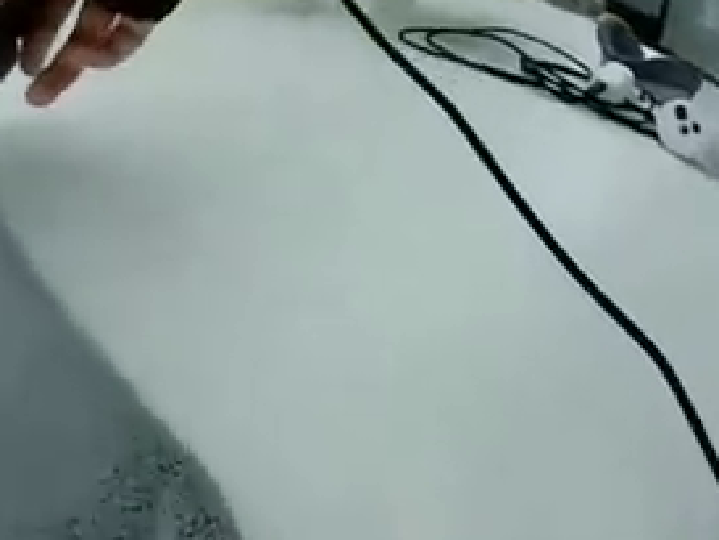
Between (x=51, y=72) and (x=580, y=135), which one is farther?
(x=580, y=135)

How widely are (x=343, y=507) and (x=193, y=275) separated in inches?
4.16

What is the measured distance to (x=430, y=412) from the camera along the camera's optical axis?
0.18 m

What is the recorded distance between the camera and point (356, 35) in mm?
567

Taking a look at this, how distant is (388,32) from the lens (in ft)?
1.98

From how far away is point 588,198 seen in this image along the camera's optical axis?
13.71 inches

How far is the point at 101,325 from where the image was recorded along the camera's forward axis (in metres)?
0.17

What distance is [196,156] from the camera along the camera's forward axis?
28.0 centimetres

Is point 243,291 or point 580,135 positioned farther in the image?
point 580,135

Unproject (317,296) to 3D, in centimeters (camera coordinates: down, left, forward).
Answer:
(1.0, 1.6, 20.9)

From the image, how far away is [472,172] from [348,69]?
0.18 m

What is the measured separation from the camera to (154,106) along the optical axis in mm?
328

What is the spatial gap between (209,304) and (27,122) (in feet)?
0.68

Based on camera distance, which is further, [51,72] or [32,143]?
[32,143]

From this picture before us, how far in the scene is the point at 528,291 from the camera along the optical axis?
0.24 meters

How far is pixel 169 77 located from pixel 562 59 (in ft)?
1.85

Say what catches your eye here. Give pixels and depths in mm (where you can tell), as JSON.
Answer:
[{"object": "round white table", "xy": [414, 283], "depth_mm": 229}, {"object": "white controller", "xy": [683, 130]}, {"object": "black cable", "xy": [633, 330]}]

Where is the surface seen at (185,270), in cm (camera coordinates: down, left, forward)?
(-0.1, 6.6, 20.6)
